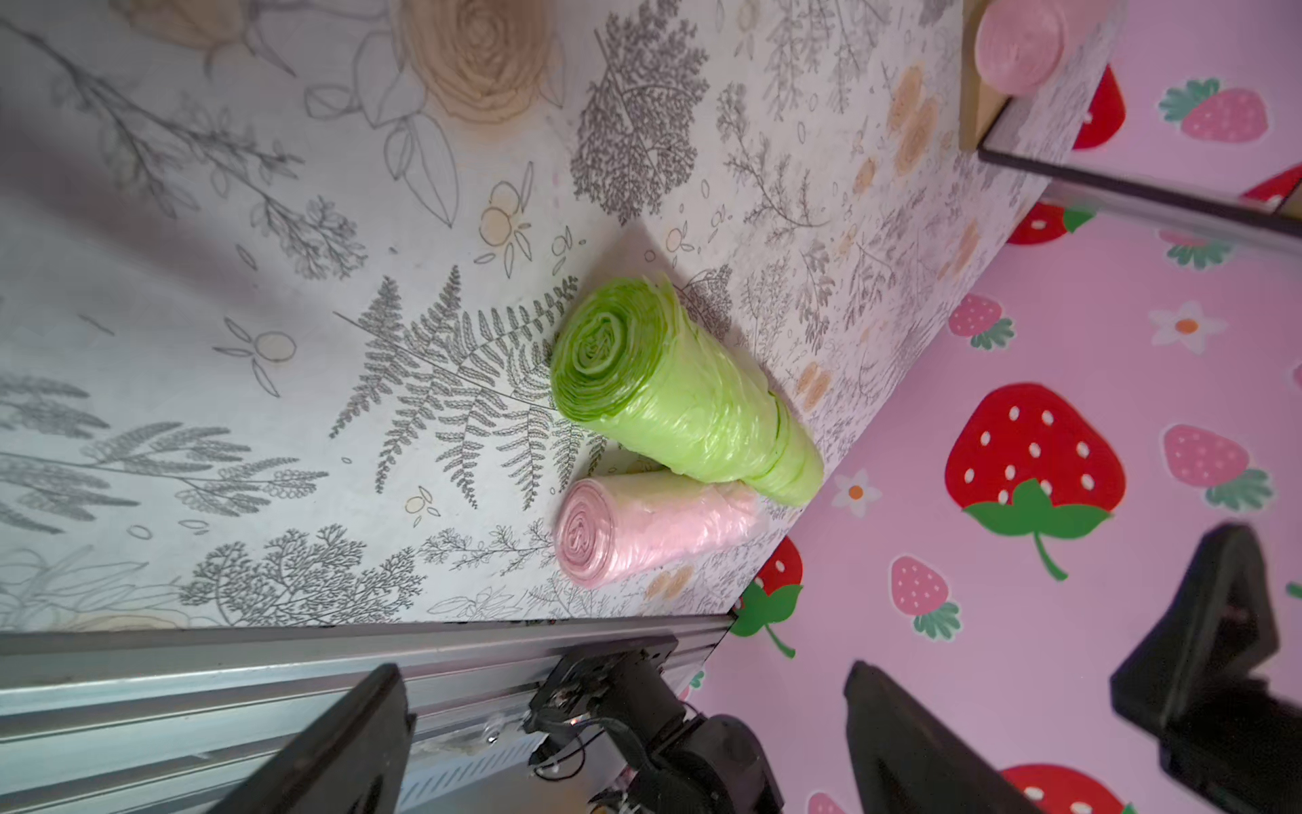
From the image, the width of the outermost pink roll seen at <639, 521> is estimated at 0.049 meters.
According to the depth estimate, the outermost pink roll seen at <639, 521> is 0.224 meters from the camera.
